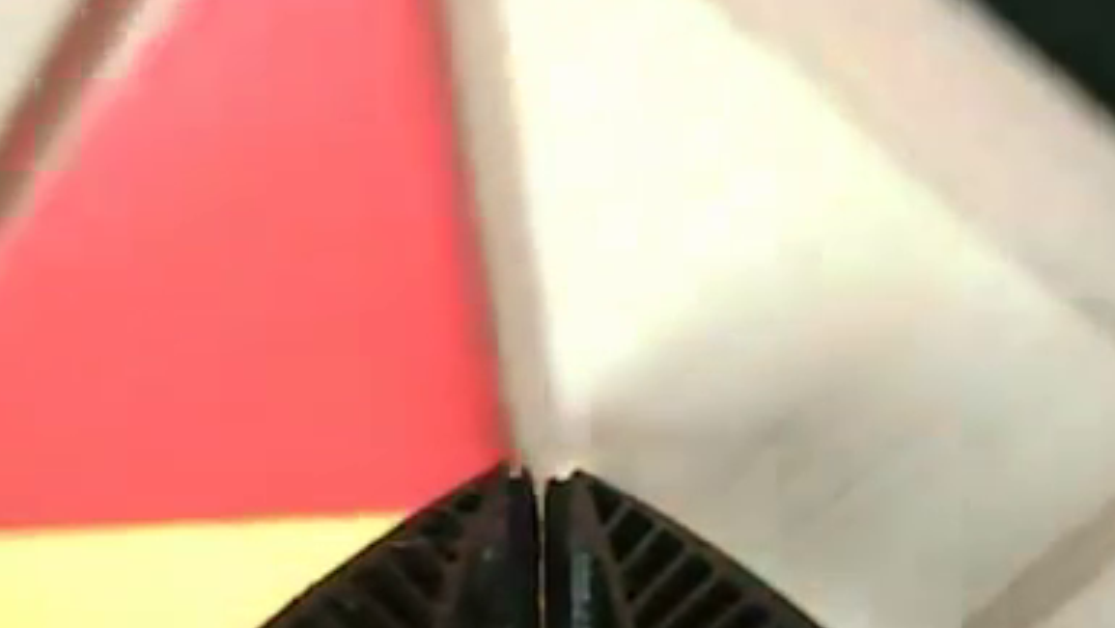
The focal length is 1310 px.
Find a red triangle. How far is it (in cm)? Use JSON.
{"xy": [201, 267], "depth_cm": 12.3}
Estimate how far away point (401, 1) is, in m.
0.110
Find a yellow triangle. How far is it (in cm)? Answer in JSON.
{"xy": [62, 606], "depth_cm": 14.3}
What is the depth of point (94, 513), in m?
0.137
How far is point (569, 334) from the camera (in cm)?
12.9
